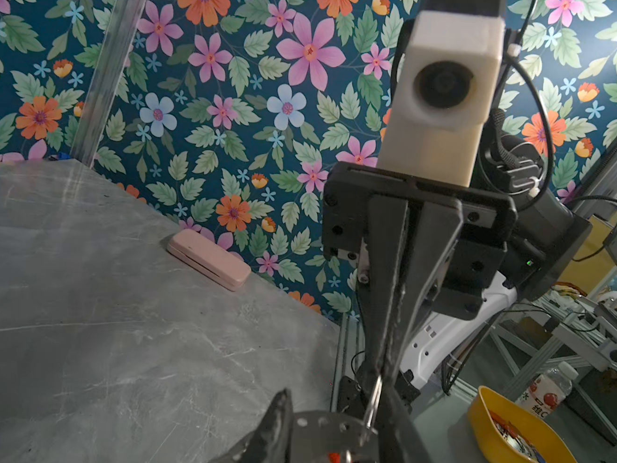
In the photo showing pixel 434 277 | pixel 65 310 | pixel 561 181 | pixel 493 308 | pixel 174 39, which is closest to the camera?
pixel 434 277

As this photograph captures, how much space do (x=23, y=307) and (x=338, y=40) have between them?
25.75 inches

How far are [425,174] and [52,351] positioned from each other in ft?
1.510

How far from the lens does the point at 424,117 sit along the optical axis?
122mm

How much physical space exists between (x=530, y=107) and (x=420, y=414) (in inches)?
24.84

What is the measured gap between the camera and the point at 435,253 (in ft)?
0.446

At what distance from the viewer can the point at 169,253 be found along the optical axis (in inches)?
25.73

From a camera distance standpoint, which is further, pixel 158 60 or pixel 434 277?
pixel 158 60

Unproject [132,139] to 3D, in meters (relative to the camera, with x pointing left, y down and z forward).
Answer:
(0.411, -0.205, 0.786)

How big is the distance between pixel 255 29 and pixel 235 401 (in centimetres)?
65.6

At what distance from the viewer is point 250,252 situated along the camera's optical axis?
813 mm

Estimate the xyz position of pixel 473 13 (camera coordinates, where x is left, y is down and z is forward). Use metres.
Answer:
(-0.057, -0.070, 0.102)

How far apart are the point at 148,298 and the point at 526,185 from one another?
54.1 centimetres

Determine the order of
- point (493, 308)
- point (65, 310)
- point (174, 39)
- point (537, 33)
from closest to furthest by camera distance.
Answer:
point (493, 308) → point (65, 310) → point (537, 33) → point (174, 39)

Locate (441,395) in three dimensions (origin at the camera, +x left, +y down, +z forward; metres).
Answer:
(-0.313, 0.361, 0.716)

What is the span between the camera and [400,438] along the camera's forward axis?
0.072m

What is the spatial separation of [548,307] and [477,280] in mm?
708

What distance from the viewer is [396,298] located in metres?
0.127

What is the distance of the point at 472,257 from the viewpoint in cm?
16.7

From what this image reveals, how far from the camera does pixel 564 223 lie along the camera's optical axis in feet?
1.219

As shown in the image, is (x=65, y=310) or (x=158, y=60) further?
(x=158, y=60)

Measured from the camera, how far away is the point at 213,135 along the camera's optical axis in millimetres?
748

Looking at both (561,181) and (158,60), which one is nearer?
(561,181)
